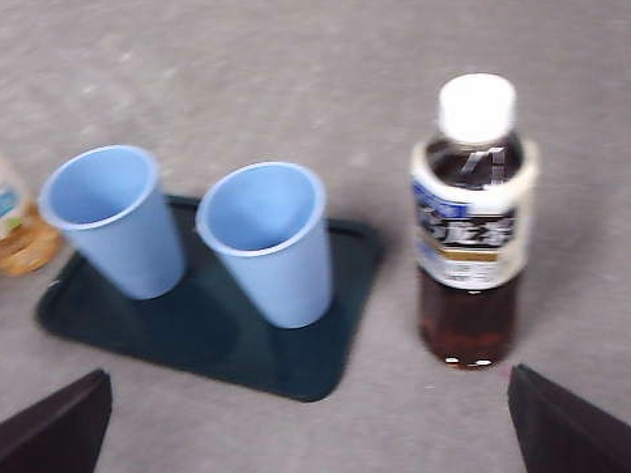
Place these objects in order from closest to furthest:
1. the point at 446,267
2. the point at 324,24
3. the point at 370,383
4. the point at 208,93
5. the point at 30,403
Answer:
the point at 446,267, the point at 370,383, the point at 30,403, the point at 208,93, the point at 324,24

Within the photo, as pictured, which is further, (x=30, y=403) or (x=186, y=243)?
(x=186, y=243)

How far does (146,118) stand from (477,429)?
0.464 meters

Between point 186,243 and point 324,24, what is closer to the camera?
point 186,243

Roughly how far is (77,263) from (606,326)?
42.0cm

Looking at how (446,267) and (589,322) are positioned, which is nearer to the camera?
(446,267)

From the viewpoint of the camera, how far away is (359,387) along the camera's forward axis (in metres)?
0.403

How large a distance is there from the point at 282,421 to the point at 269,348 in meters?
0.055

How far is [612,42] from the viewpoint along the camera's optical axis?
0.588 m

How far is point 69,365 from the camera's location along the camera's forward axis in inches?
17.85

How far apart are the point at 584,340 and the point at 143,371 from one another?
0.314m

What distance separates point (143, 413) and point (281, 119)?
0.319 meters

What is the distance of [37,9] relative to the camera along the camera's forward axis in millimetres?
843

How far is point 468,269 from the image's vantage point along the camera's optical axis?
1.022 feet

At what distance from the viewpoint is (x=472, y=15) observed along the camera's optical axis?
0.658m

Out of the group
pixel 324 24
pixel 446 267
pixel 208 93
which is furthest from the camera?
pixel 324 24

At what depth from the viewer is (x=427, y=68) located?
0.612 m

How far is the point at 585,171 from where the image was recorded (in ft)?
1.607

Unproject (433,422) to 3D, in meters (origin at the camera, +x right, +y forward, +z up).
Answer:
(0.076, 0.380, -0.120)

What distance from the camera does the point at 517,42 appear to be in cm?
61.3

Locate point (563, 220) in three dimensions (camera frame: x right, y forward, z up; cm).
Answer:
(19.4, 46.4, 1.3)

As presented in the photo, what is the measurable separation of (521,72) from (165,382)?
43.8cm

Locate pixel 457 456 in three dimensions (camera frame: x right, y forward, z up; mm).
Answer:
(88, 364, -136)
